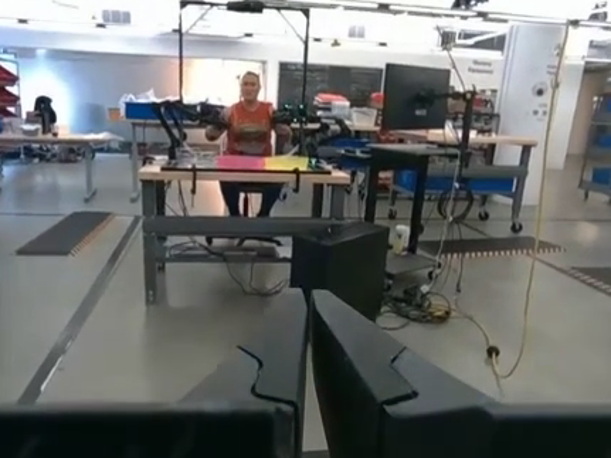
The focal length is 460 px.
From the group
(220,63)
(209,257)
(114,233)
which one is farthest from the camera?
(220,63)

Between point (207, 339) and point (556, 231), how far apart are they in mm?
4021

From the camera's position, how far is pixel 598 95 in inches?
226.50

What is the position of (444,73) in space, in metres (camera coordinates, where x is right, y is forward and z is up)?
(0.924, 3.167, 1.049)

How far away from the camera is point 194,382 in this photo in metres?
2.042

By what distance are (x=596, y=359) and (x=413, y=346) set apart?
0.962 meters

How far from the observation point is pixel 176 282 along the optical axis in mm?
3055

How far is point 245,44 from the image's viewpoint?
4755 mm

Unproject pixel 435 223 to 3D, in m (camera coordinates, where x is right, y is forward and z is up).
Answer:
(1.197, 4.385, 0.052)

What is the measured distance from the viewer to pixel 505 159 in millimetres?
4948

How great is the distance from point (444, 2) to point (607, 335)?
12.107 ft

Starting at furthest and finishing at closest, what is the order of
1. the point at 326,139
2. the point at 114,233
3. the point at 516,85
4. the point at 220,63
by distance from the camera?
the point at 516,85 > the point at 220,63 > the point at 114,233 > the point at 326,139

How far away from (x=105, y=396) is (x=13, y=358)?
0.598m

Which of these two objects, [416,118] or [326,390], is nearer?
[326,390]

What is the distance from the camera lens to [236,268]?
3215 millimetres

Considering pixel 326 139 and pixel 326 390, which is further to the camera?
pixel 326 139

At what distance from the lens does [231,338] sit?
7.982 ft

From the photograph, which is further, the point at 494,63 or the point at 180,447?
the point at 494,63

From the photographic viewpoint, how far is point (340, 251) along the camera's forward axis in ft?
7.806

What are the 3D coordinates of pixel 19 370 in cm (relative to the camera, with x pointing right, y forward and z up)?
(-132.2, 199.7, -65.5)

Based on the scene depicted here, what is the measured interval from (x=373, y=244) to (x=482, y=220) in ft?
9.762

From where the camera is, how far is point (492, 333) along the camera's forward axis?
8.984ft

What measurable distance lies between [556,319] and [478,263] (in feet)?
3.153
